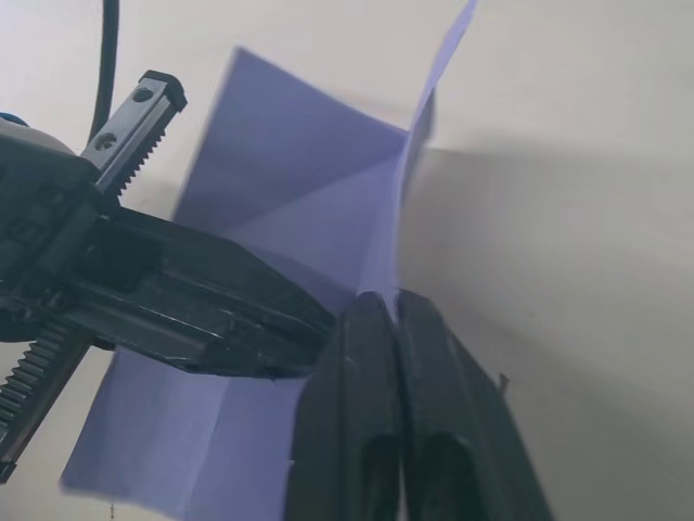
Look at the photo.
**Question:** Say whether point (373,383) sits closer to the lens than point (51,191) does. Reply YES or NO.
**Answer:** YES.

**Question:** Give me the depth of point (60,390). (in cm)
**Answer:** 10.8

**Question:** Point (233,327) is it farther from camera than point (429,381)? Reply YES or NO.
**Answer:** YES.

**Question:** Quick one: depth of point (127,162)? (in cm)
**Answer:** 11.4

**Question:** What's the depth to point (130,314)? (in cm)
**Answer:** 10.2

